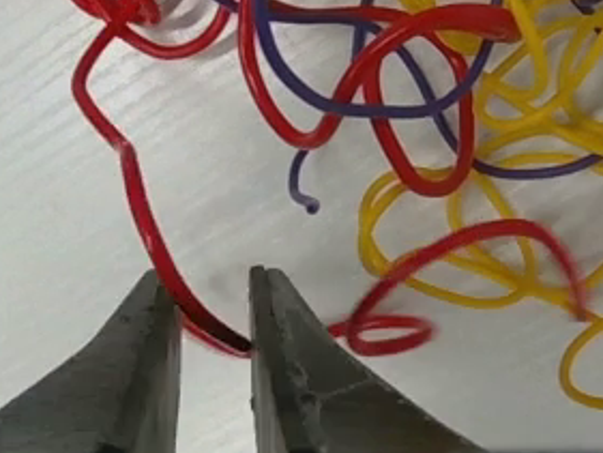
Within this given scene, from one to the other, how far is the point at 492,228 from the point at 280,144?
44mm

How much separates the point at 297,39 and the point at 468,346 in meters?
0.068

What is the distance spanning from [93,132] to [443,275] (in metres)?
0.077

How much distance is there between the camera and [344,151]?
18.2 centimetres

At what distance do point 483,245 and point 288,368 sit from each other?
86 millimetres

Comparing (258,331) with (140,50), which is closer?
(258,331)

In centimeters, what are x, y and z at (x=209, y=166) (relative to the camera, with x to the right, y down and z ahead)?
(-1.9, -1.2, 18.8)

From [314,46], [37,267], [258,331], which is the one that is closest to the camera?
[258,331]

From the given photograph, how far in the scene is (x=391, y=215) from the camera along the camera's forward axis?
0.595 feet

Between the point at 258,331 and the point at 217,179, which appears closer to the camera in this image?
the point at 258,331

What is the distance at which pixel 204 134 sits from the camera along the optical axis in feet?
0.613

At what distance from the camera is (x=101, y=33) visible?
0.605 ft

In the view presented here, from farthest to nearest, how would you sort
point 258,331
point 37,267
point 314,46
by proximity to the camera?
1. point 37,267
2. point 314,46
3. point 258,331

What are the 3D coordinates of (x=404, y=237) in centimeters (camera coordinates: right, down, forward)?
(1.9, 0.2, 18.1)

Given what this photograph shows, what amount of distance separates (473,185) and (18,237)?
9.8 centimetres

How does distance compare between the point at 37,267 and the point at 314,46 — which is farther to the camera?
the point at 37,267

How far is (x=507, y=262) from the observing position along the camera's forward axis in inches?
7.01

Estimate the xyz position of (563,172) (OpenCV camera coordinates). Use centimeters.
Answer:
(4.6, -1.0, 16.9)

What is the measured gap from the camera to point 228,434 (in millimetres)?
199

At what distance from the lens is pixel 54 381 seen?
96 millimetres

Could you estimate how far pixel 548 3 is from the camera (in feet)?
0.529

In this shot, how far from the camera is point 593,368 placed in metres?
0.180

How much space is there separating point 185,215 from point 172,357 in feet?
0.245
